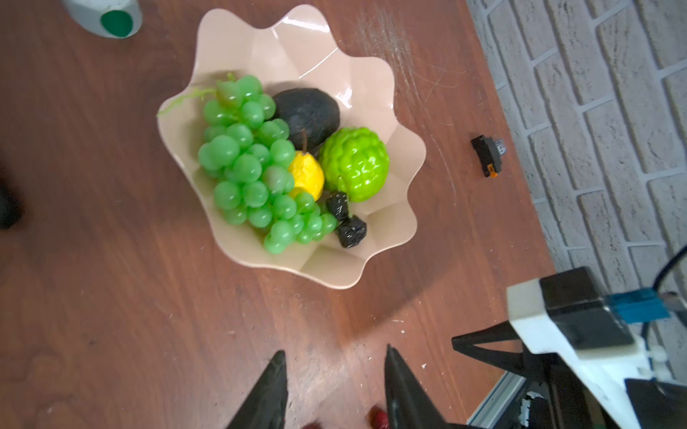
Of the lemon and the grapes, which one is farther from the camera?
lemon
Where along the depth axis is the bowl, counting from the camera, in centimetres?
25.4
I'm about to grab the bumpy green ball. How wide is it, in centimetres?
6.7
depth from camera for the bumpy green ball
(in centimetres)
23.0
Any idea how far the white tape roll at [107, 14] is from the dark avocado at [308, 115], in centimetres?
18.1
